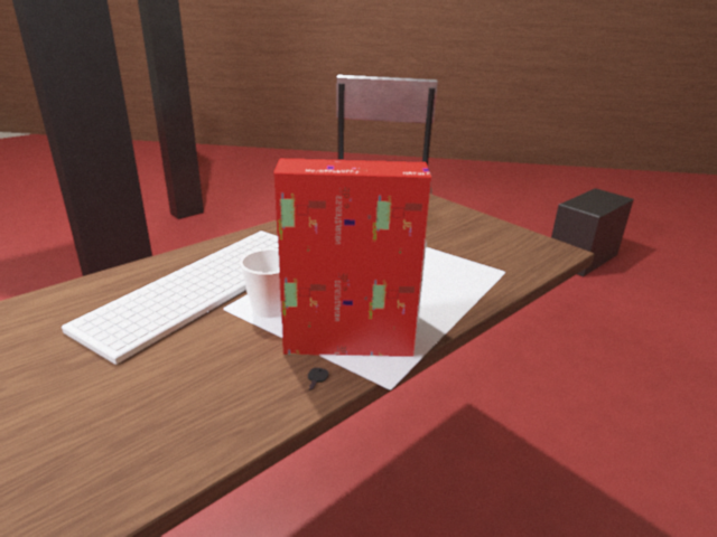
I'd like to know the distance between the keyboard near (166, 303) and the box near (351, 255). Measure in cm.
approximately 34.7 cm
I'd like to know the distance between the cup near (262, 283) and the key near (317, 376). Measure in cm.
approximately 17.6 cm
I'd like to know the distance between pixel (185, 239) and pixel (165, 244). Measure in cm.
approximately 10.3 cm
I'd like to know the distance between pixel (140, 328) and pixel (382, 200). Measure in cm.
approximately 41.9 cm
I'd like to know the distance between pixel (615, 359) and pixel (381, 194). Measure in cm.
approximately 163.3 cm
